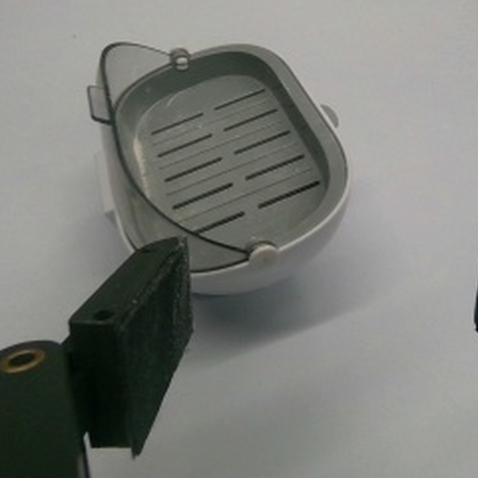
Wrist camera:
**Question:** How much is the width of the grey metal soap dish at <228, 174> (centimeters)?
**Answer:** 9.7 centimeters

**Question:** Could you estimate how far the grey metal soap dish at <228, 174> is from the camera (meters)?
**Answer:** 0.178 meters

